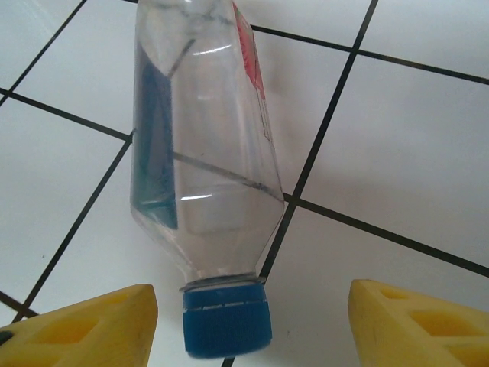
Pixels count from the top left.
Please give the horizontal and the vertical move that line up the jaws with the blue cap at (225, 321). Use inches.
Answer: Left 0.3in, down 0.1in
